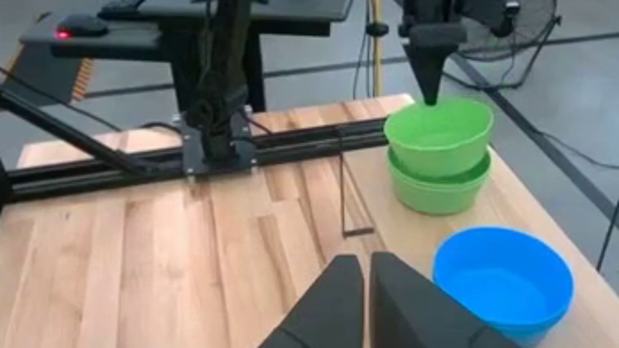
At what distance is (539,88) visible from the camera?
288.0cm

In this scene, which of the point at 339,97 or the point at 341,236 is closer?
the point at 341,236

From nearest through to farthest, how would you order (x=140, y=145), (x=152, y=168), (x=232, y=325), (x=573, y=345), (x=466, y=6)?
1. (x=573, y=345)
2. (x=466, y=6)
3. (x=232, y=325)
4. (x=152, y=168)
5. (x=140, y=145)

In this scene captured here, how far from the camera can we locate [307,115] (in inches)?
44.73

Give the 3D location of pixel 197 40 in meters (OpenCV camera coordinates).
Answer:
(-0.250, -0.297, 1.289)

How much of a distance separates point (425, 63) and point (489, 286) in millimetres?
263

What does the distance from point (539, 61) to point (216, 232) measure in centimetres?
273.4

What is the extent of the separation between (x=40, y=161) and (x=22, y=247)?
214 mm

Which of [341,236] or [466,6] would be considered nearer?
[466,6]

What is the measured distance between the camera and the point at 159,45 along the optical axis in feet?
4.21

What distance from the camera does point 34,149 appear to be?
3.428 ft

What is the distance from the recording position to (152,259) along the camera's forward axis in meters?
0.82

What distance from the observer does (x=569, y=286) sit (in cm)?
49.8

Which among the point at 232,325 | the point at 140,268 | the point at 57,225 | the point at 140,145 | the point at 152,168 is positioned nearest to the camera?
the point at 232,325

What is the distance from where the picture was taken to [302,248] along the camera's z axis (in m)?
0.83

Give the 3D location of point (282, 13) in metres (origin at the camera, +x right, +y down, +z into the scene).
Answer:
(-0.056, -0.332, 1.200)

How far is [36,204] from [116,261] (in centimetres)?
21.3

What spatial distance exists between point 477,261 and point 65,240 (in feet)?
1.98

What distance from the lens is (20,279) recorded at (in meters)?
0.79

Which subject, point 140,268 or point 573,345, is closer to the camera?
point 573,345

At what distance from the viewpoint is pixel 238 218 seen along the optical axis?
35.09 inches

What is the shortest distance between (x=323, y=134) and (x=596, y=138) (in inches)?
74.90

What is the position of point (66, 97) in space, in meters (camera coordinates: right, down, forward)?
(-1.260, -0.398, 3.001)
